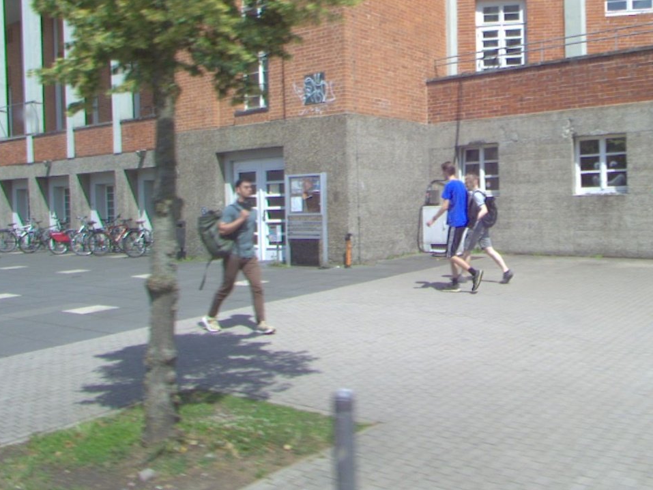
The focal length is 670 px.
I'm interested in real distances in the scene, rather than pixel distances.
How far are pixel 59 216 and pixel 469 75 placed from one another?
15520 millimetres

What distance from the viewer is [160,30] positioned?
405 centimetres

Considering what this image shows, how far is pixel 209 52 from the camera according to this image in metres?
4.31

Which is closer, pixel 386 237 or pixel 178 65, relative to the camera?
pixel 178 65

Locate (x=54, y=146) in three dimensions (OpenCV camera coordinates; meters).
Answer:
(-9.76, -3.52, 26.49)

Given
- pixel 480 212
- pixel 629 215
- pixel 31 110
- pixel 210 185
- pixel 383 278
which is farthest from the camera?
pixel 31 110

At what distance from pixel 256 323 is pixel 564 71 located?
897 cm

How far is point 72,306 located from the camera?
1051cm

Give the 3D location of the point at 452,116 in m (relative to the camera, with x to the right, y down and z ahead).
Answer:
(2.98, -2.93, 15.48)

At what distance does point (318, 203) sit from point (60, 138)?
15.7 metres

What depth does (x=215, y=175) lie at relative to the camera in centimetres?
1689

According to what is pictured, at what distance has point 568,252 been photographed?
44.8 feet

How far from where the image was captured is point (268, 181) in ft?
53.0

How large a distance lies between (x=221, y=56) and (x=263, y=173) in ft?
37.8

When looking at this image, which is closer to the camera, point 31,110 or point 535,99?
point 535,99

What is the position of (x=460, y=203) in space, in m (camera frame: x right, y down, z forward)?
(1.95, -0.58, 9.56)

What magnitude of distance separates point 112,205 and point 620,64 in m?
19.2

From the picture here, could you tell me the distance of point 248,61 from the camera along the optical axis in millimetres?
4110

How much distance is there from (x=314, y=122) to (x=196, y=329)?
24.2 ft

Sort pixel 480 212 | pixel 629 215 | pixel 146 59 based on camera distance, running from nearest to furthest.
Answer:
pixel 146 59
pixel 480 212
pixel 629 215

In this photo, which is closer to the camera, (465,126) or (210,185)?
(465,126)

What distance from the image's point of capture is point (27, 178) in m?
29.1

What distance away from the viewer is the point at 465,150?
1566 cm
